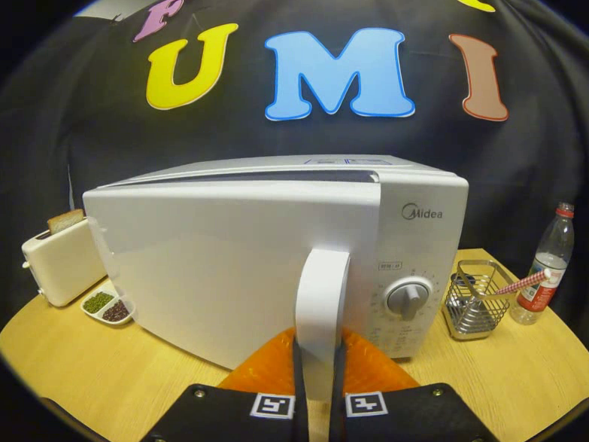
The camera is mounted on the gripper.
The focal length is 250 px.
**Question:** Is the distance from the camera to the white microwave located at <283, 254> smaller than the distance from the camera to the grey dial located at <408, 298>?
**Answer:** Yes

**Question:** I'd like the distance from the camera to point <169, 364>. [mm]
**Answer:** I'd say 238 millimetres.

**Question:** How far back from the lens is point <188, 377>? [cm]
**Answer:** Roughly 22 centimetres.

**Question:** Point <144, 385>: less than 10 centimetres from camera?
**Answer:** No

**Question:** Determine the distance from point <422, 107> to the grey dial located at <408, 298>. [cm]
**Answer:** Somewhere around 48 centimetres.

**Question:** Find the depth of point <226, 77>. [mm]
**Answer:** The depth is 513 millimetres.

